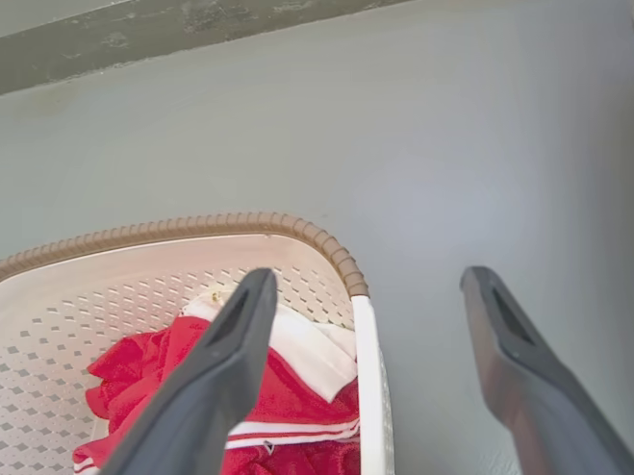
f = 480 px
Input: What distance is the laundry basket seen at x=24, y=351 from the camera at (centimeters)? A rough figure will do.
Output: 33
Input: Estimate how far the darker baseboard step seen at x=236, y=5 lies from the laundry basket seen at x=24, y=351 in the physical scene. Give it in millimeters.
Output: 401
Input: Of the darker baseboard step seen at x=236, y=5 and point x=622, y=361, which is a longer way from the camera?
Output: darker baseboard step seen at x=236, y=5
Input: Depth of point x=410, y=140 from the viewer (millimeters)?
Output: 416
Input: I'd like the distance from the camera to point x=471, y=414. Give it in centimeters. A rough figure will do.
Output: 30
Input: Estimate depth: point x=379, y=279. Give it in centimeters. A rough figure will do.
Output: 37
